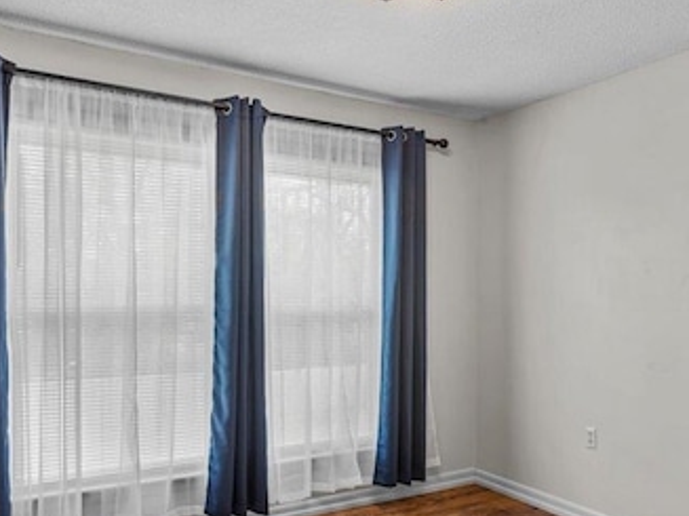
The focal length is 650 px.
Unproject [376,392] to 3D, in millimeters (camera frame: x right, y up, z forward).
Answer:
(195, -802, 3828)

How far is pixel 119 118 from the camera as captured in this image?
3.16m

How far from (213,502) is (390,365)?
48.3 inches

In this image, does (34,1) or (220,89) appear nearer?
(34,1)

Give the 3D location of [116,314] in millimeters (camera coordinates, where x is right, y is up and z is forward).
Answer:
(-1048, -269, 3098)

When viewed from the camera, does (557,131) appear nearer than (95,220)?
No

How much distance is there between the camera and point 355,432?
3.73 metres

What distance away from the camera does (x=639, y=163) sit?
3.26 metres

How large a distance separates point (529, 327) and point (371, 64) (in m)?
1.81

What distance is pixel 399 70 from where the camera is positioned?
3449 millimetres

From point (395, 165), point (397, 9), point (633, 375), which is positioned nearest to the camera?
point (397, 9)

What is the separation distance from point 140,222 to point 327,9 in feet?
4.30

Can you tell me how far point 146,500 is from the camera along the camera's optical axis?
10.4 ft

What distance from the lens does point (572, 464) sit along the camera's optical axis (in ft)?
11.7

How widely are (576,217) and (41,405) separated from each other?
287cm

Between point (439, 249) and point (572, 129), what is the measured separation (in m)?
1.09

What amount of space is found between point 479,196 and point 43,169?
8.54 feet

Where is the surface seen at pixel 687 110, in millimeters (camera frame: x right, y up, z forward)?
(1636, 698, 3038)

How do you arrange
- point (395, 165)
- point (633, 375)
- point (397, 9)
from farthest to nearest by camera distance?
1. point (395, 165)
2. point (633, 375)
3. point (397, 9)

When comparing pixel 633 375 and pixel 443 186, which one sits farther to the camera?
pixel 443 186

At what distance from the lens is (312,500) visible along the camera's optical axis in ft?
11.9

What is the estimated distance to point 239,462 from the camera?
128 inches

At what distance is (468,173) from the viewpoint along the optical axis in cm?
433
